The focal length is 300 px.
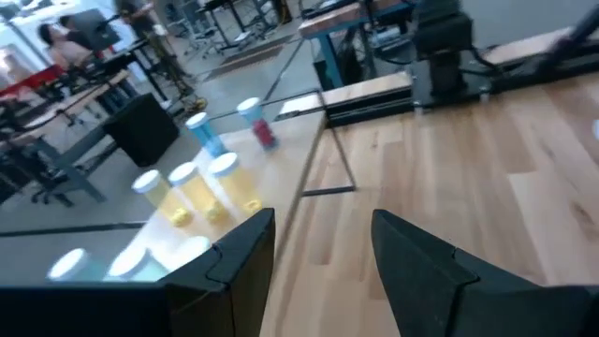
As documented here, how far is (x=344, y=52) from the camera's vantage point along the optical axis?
191.6 cm

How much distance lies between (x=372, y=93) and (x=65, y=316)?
2.309 ft

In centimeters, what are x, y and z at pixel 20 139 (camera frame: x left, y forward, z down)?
(259.6, 276.6, -28.5)

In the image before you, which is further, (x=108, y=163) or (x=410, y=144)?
(x=108, y=163)

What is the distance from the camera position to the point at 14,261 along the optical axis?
2.69 meters

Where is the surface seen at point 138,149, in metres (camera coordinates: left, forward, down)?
(1.666, 3.070, -0.220)

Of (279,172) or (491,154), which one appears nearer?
(279,172)

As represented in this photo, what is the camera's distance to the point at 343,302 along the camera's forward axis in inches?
13.56

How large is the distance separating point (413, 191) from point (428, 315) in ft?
1.25

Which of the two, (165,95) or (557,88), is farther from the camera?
(165,95)

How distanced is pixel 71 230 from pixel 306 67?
110.97 inches

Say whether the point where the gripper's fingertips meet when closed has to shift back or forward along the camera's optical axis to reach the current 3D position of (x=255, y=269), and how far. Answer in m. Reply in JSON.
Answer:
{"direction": "back", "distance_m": 0.034}

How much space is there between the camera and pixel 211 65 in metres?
5.10

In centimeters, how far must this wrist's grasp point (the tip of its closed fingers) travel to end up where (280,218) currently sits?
16.7

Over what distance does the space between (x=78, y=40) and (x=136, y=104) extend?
119.7 centimetres

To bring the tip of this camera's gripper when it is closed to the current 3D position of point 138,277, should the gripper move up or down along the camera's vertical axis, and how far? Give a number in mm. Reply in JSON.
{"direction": "down", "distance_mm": 55}

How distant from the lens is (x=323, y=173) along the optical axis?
543mm

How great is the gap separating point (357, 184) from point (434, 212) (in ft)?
0.43

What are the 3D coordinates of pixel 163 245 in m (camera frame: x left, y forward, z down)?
(0.142, 0.309, 0.077)

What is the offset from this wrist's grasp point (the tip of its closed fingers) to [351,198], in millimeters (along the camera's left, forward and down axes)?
(-67, 357, 24)

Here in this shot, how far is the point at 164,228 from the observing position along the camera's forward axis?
1.091 feet

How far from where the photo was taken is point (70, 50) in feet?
11.01

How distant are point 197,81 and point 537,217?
16.423 feet

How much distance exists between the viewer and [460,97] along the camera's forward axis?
522 millimetres

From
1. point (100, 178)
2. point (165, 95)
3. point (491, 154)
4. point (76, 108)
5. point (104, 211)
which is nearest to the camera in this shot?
point (491, 154)

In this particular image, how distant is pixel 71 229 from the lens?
2763 mm

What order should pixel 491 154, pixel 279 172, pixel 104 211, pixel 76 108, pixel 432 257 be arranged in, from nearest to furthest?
pixel 432 257 < pixel 279 172 < pixel 491 154 < pixel 104 211 < pixel 76 108
